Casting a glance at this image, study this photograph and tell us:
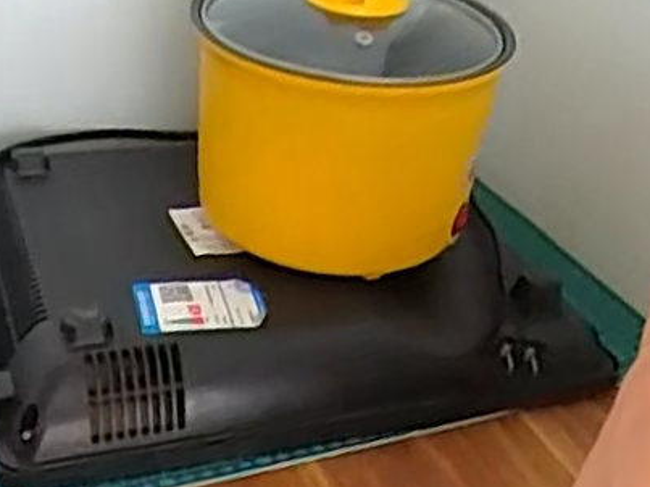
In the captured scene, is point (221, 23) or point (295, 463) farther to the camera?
point (221, 23)

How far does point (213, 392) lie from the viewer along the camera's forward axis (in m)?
0.544

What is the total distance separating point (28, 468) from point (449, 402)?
22.1 cm

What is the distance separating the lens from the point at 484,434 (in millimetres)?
574

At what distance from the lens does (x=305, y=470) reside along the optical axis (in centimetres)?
53.4

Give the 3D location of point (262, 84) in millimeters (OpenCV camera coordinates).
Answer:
(-31, -79, 529)

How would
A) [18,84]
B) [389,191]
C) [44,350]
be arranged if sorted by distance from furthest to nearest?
1. [18,84]
2. [389,191]
3. [44,350]

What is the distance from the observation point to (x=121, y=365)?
516 millimetres

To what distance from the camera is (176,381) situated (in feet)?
1.718

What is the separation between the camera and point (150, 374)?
0.520 m

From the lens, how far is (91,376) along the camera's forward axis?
1.686 ft

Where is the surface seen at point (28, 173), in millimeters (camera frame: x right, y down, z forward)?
(-183, -43, 655)

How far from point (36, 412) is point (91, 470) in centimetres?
3.8

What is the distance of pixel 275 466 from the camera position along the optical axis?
53.4 centimetres

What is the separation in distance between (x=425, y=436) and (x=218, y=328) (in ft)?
0.404

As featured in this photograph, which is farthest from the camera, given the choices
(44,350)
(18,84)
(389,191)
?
(18,84)

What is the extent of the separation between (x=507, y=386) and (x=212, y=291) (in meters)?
0.168

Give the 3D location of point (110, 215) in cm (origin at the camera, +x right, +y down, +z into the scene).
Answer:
(-12.8, -1.7, 63.6)

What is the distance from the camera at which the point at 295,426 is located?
0.548 m

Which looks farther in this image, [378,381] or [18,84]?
[18,84]

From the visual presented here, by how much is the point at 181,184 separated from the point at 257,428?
0.167 meters

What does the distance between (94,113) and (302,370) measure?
26.3cm
